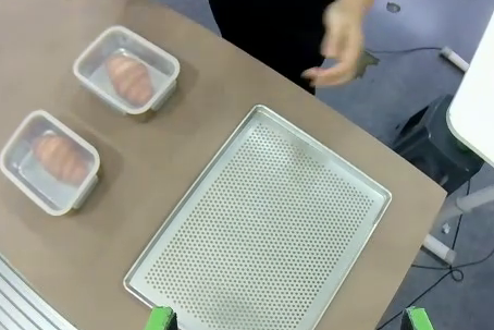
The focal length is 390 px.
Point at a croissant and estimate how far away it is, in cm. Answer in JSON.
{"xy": [128, 75], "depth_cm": 66.0}
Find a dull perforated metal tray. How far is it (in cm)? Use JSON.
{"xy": [257, 249], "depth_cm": 66.2}
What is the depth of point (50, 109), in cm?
65.9
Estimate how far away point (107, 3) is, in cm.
72.7
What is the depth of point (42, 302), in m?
0.699
